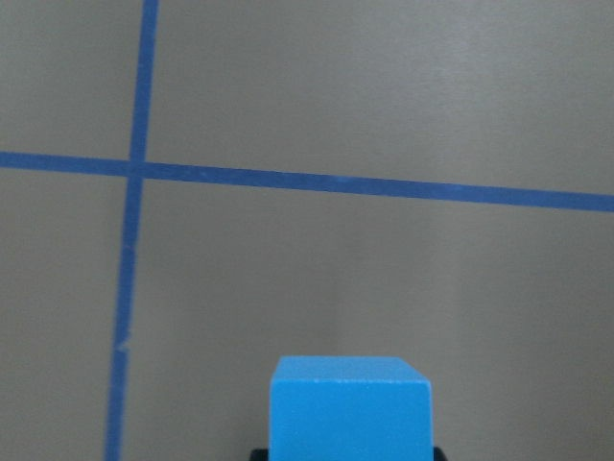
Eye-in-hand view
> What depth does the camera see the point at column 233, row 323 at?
0.257 m
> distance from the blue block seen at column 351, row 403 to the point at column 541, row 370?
0.164 m
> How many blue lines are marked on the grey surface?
Two lines
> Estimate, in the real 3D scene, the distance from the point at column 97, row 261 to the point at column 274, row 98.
0.144 m
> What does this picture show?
A bright blue block sits at the bottom of the view, on a plain grey surface marked with two crossing blue lines.
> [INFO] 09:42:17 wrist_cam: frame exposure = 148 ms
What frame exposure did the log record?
148 ms
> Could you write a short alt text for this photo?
A blue block on a grey surface with crossing blue lines.
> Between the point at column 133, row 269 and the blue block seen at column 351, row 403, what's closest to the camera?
the blue block seen at column 351, row 403
